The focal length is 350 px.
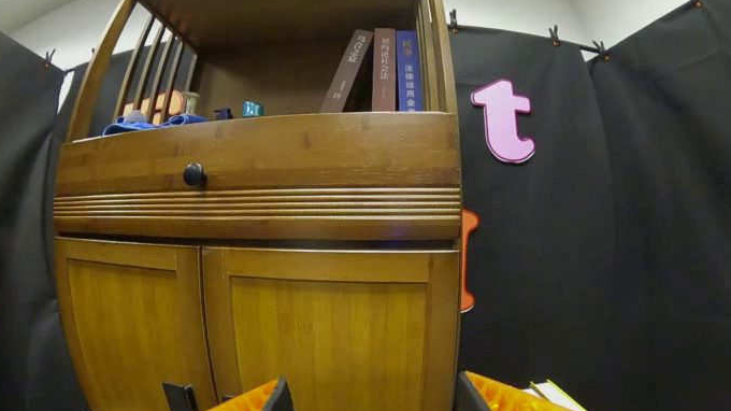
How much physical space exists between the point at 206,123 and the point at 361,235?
243 mm

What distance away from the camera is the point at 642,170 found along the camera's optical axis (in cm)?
75.7

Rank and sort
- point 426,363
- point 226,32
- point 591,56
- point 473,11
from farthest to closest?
point 473,11 > point 591,56 > point 226,32 > point 426,363

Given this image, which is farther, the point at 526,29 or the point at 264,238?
the point at 526,29

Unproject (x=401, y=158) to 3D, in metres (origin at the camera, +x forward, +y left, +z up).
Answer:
(0.359, -0.038, 0.056)

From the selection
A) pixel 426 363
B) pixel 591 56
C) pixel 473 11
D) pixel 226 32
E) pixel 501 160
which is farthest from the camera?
pixel 473 11

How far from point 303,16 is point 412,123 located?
1.814 ft

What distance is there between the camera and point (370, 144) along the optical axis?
1.195ft

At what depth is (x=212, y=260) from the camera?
0.351m

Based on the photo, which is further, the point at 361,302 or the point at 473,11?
the point at 473,11

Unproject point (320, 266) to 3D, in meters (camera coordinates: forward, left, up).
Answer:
(0.345, 0.046, -0.071)

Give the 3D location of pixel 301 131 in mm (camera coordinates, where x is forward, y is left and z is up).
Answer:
(370, 71, 94)

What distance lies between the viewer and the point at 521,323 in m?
0.813

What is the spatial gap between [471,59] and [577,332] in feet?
3.278

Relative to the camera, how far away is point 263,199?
13.98 inches

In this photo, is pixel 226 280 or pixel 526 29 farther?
pixel 526 29

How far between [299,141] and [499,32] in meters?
1.045

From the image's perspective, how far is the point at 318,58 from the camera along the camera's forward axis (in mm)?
795

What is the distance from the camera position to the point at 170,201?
1.177 feet

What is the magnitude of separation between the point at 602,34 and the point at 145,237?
7.076 feet

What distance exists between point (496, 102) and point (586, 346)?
34.14 inches

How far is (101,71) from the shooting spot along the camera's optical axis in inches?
17.17

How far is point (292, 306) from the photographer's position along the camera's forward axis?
0.346m
